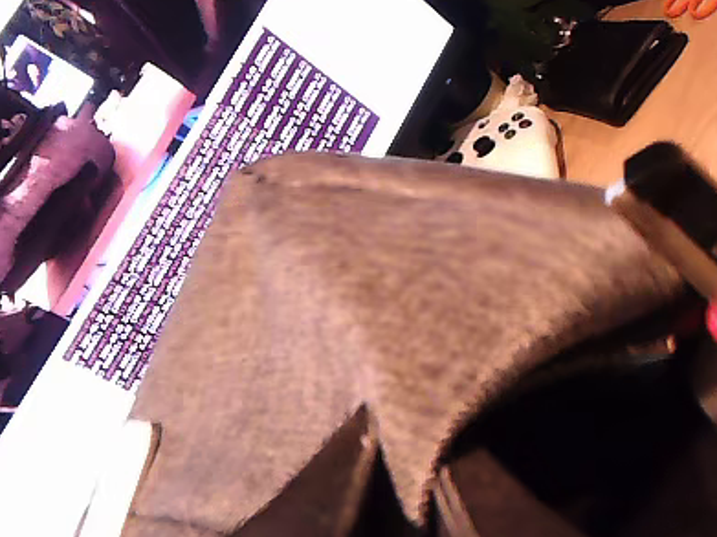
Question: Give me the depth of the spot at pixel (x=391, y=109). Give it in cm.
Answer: I'd estimate 65.1 centimeters.

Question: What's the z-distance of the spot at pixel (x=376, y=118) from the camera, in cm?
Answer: Somewhere near 64.6 centimeters.

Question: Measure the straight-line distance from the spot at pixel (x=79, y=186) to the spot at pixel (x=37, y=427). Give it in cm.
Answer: ~15.9 centimeters

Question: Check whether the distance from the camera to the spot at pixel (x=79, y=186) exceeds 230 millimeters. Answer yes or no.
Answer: yes

